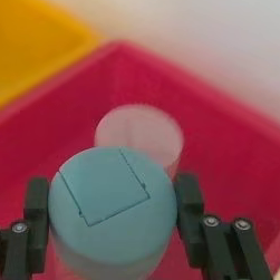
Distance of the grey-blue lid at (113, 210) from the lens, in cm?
14.7 centimetres.
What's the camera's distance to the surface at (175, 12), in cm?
I'd estimate 32.2 centimetres.
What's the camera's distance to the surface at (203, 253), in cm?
Somewhere near 14.9 centimetres.
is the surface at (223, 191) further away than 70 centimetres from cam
No.
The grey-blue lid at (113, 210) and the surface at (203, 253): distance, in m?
My estimate is 0.032 metres.
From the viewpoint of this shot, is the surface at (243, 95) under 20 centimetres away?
No.
